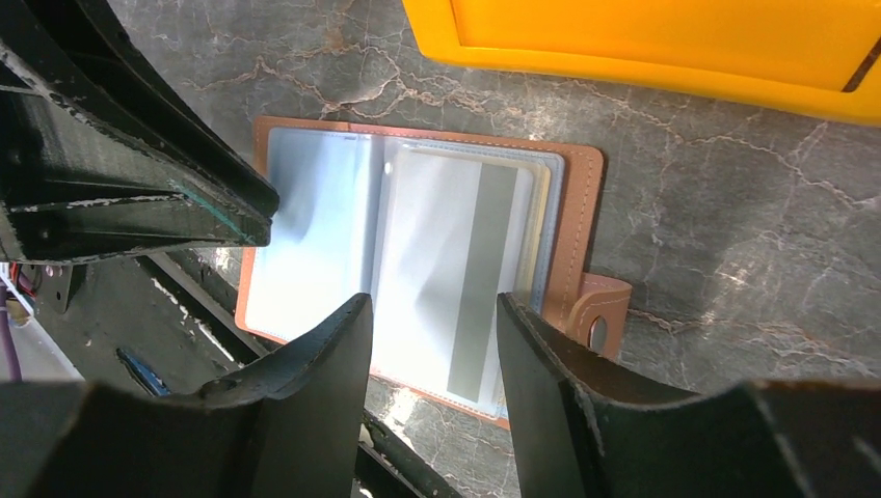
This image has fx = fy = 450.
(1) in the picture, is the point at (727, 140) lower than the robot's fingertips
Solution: no
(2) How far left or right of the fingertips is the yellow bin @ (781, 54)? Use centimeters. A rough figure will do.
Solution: 7 centimeters right
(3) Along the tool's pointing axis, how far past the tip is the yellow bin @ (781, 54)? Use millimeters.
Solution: 7 millimeters
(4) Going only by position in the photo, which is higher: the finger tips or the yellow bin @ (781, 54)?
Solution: the yellow bin @ (781, 54)
